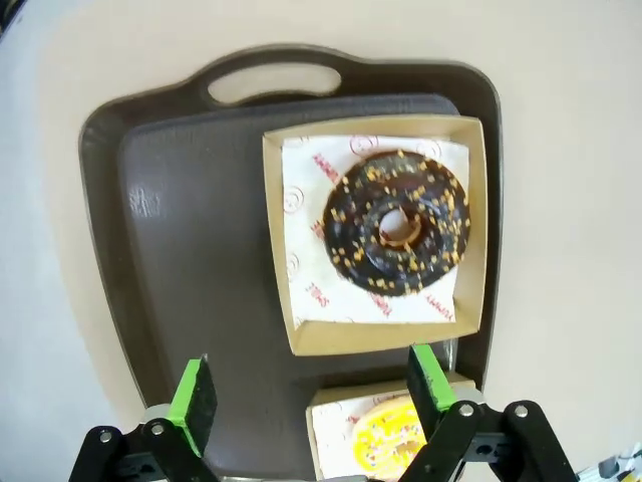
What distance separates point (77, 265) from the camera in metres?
0.27

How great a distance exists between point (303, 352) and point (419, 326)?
0.08 m

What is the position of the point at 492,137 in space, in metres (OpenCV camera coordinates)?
(0.110, -0.070, 0.208)

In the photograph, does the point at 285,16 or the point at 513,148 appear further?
the point at 513,148

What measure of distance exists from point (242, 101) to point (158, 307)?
170 mm

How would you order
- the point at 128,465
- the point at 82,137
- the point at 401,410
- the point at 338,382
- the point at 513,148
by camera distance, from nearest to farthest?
the point at 128,465
the point at 82,137
the point at 513,148
the point at 401,410
the point at 338,382

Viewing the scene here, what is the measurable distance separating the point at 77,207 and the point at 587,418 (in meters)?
0.57

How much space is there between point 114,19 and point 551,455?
1.142 ft

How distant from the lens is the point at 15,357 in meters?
0.30

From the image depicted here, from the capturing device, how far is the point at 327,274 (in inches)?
9.07

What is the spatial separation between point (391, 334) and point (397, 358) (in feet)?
0.15

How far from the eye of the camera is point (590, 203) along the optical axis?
0.790 feet

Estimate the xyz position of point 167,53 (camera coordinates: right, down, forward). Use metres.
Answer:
(-0.110, -0.138, 0.220)

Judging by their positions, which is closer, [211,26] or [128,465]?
[128,465]

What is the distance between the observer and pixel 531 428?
8.2 cm

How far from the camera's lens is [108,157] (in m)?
0.23

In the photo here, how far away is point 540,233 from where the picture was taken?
0.818 feet

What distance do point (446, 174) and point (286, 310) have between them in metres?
0.13

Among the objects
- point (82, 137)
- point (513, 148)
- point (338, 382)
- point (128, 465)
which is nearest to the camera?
point (128, 465)

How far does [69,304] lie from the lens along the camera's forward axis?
27.8 cm

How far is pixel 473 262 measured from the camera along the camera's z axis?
0.22 metres

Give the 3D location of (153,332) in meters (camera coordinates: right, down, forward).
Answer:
(-0.138, 0.073, 0.275)

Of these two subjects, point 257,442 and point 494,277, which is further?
point 257,442
